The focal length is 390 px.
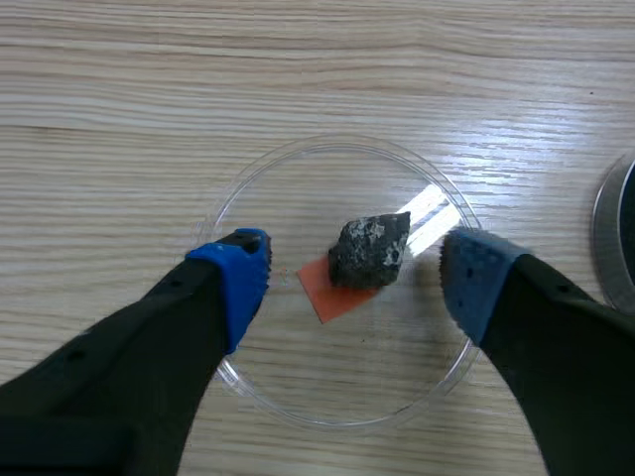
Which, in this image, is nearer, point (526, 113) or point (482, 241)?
point (482, 241)

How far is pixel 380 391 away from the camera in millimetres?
121

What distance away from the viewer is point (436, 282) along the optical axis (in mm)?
127

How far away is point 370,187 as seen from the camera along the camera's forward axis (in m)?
0.13

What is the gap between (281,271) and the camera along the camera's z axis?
0.13m

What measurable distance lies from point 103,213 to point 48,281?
2.9 centimetres

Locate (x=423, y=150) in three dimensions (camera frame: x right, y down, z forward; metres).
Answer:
(0.036, -0.033, 0.136)

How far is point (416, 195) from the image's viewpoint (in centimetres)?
13.2

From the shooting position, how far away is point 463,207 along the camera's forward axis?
131mm

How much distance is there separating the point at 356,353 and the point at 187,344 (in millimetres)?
56

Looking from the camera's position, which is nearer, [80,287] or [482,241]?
[482,241]

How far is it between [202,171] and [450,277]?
92 millimetres

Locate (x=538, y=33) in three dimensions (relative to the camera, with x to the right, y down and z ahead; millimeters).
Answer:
(81, -79, 144)

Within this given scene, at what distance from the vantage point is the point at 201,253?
0.10m

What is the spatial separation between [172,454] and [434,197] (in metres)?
0.10

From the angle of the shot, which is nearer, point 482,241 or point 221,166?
point 482,241

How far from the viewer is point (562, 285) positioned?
8.7 cm
